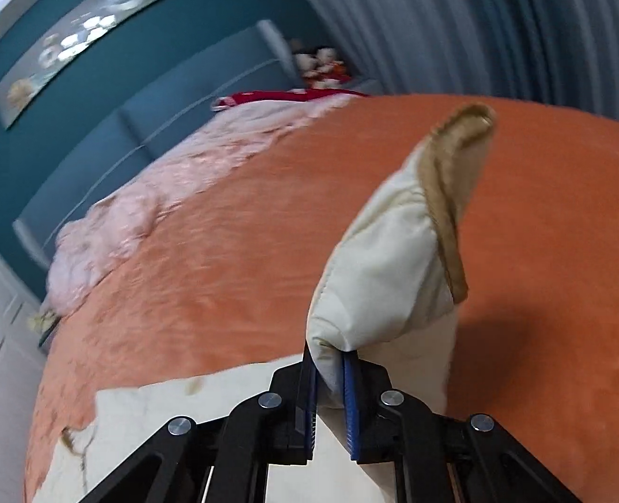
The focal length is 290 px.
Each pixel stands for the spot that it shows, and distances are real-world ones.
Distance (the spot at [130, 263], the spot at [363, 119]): 90.3 centimeters
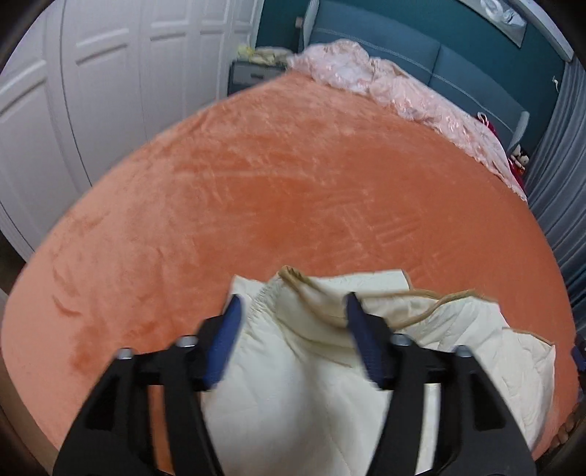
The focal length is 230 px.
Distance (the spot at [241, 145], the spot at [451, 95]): 164.0 centimeters
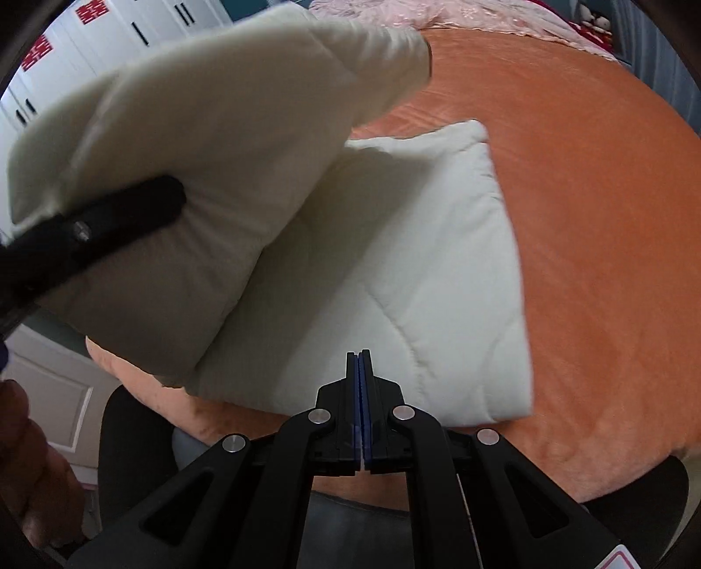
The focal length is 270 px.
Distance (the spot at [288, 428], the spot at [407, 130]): 38.1 centimeters
